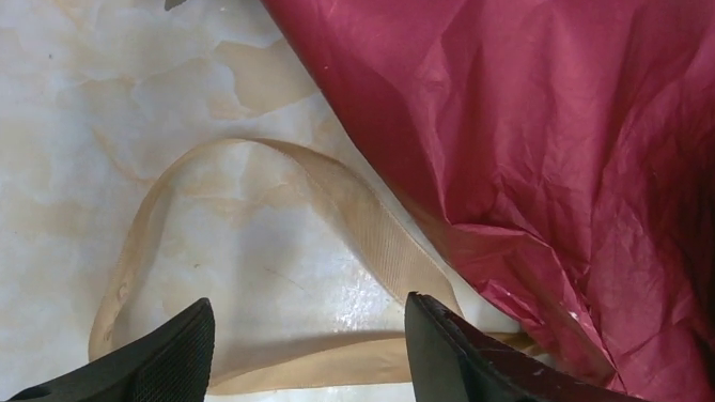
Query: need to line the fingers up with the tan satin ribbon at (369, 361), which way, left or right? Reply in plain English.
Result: That's right.
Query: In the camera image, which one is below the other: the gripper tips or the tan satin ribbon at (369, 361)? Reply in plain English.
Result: In the camera image, the tan satin ribbon at (369, 361) is below the gripper tips.
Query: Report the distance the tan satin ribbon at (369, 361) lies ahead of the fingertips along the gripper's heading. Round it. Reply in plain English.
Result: 2 centimetres along the approach axis.
